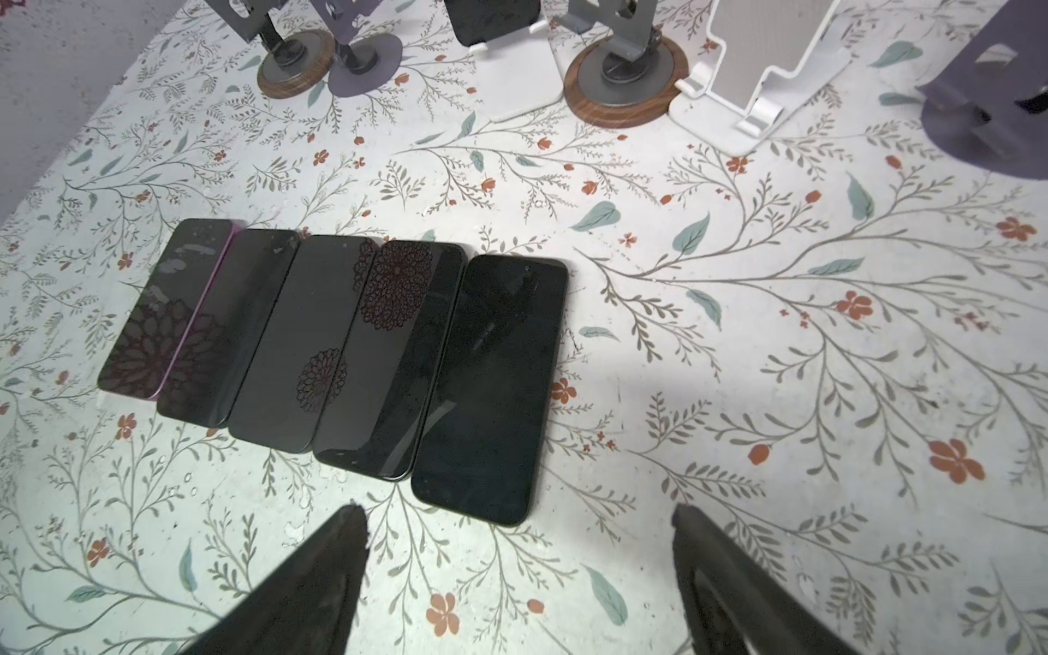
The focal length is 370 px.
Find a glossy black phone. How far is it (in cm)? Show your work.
Location: (486, 415)
Opposite edges: (439, 371), (549, 397)
Size in the image = sqrt((549 - 439)**2 + (397 - 371)**2) = 113 px
Actual size ~ 7.0 cm
Depth = focal length * actual size / size in the image = 370 * 7.0 / 113 = 22.9 cm
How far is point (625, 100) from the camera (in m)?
0.27
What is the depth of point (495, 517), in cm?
19.2
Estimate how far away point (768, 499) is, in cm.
17.5
